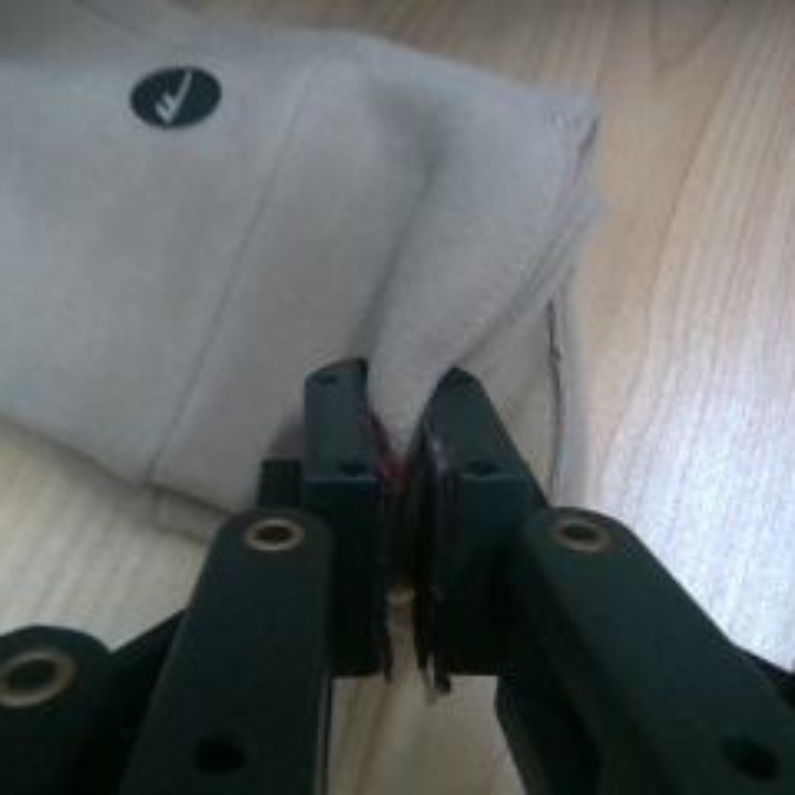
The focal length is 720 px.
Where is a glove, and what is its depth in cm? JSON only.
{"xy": [114, 207], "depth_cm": 12.5}
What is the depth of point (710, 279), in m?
0.13
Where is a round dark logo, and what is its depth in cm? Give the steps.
Position in the image: (180, 91)
Edge pixels: (134, 97), (220, 97)
Apparent size = 220 - 134 = 86 px
True size: about 1.7 cm
Depth = focal length * true size / apparent size = 720 * 1.7 / 86 = 14.2 cm
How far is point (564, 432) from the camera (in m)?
0.11
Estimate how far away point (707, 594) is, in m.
0.11
